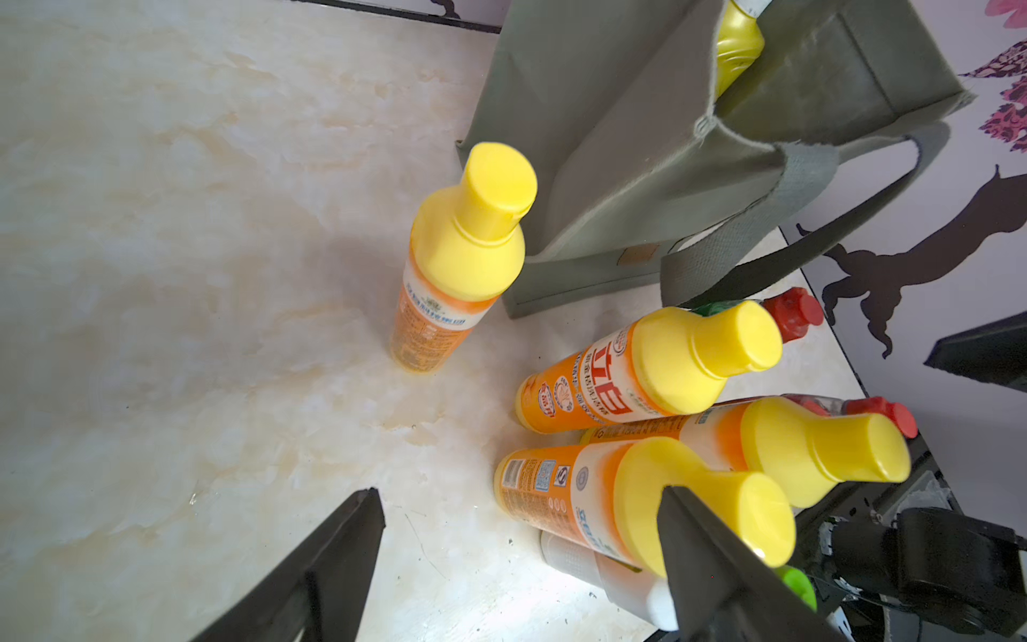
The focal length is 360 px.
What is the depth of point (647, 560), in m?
0.15
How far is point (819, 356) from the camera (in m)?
0.56
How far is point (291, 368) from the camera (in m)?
0.29
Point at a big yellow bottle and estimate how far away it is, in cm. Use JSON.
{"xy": [465, 261], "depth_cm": 15.2}
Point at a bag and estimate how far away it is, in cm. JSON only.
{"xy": [811, 97], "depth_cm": 29.8}
